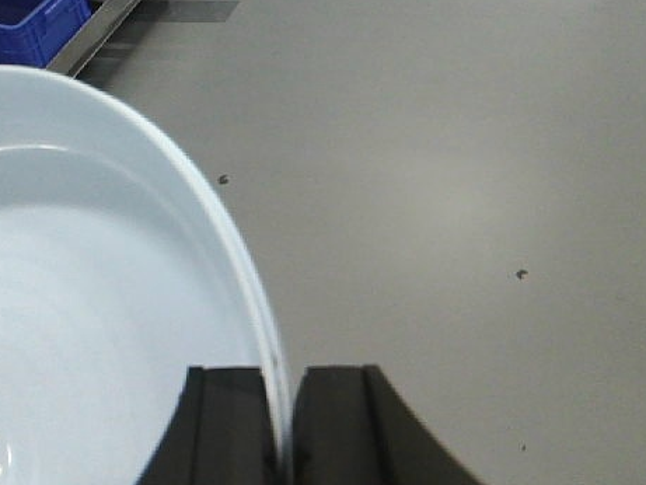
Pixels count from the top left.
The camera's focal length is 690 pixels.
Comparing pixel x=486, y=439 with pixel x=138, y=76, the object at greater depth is pixel x=138, y=76.
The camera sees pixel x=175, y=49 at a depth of 2.2 m.
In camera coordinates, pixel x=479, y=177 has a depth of 1.6 m.
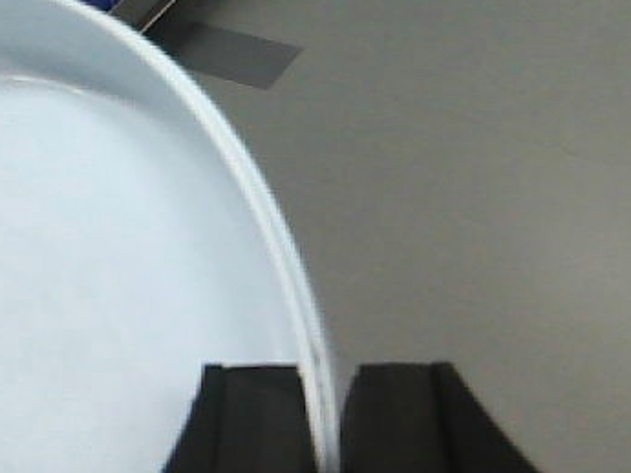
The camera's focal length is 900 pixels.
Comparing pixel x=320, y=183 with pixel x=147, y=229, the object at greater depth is pixel x=320, y=183.
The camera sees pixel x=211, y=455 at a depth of 0.1 m.
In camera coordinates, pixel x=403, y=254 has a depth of 1.5 m.
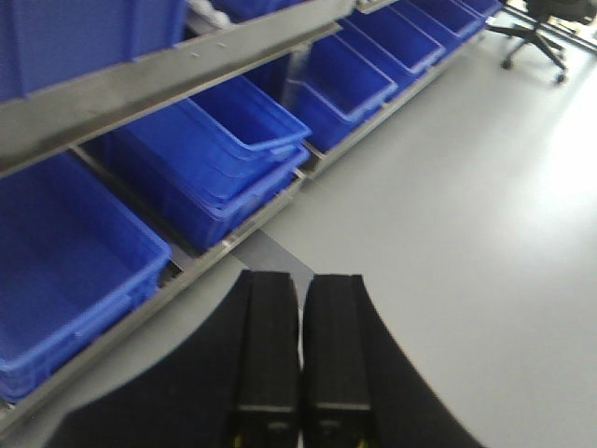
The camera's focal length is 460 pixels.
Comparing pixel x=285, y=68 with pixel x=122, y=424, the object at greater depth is pixel x=285, y=68.
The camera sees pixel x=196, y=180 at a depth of 1.0 m.
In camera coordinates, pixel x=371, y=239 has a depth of 1.5 m.
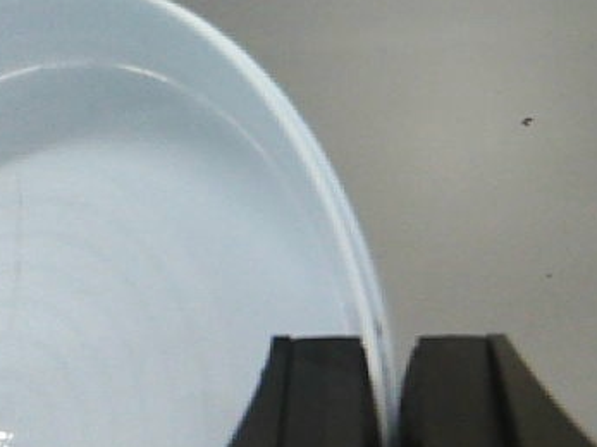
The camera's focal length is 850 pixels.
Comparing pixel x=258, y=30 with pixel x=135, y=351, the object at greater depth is pixel x=258, y=30.
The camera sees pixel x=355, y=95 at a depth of 1.7 m.
